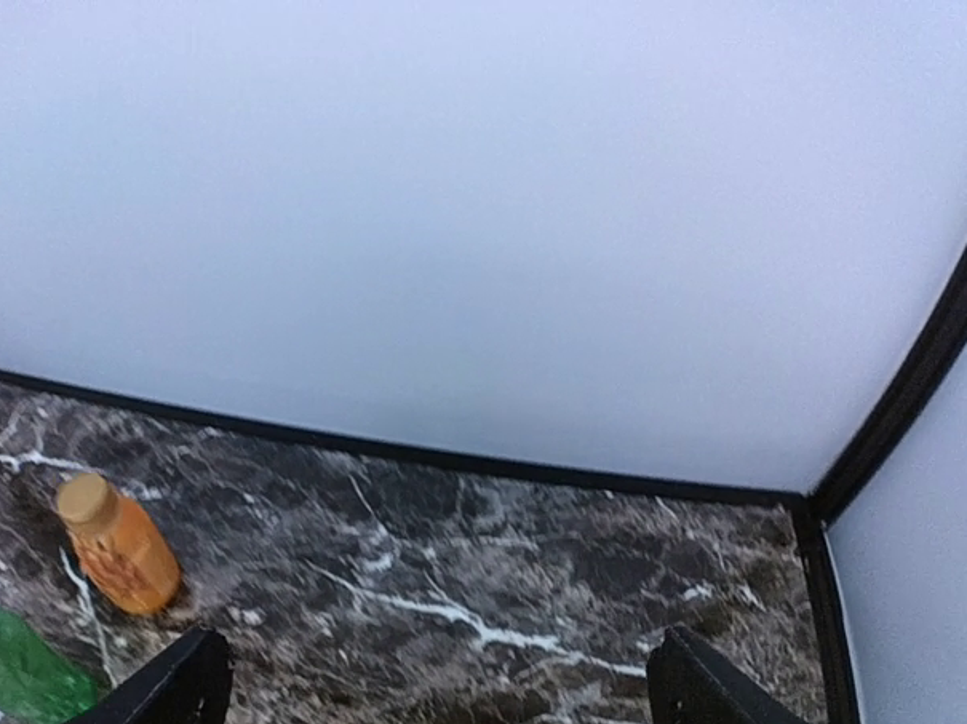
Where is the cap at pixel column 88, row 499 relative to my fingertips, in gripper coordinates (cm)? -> Left by 22.4 centimeters, down by 10.5 centimeters, forward by 17.0 centimeters
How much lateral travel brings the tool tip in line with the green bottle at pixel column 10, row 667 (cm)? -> Left by 24.7 centimeters
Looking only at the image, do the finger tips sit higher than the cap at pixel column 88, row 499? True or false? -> False
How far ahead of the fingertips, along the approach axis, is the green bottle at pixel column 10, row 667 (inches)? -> About 2.5 inches
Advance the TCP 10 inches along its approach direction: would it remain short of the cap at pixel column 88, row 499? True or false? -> False
